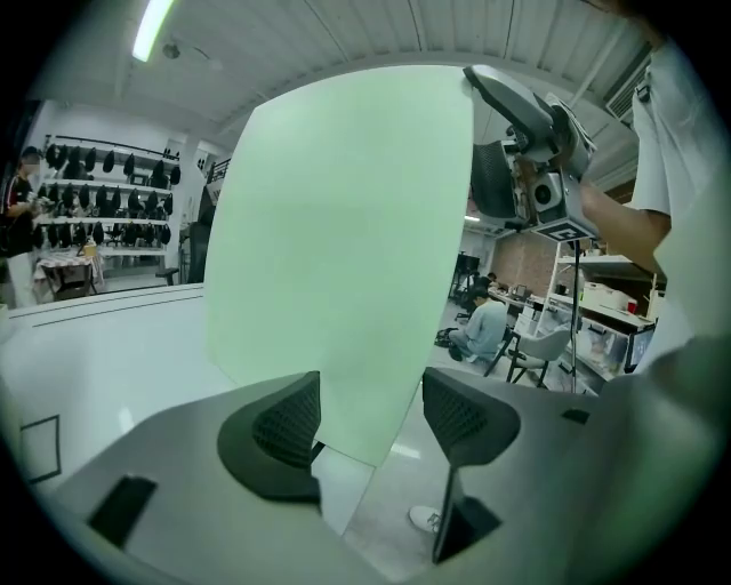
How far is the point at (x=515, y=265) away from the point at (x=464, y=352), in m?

3.51 m

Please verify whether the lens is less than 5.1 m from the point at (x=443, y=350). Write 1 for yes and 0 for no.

1

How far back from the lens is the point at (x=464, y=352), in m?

1.92 m

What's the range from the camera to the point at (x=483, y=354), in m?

1.70 m

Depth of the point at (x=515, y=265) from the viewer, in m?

3.70 m

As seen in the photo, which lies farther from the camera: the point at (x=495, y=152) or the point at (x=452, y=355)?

The point at (x=452, y=355)

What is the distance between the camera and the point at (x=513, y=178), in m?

0.11 m

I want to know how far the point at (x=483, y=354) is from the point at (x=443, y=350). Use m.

0.51 m

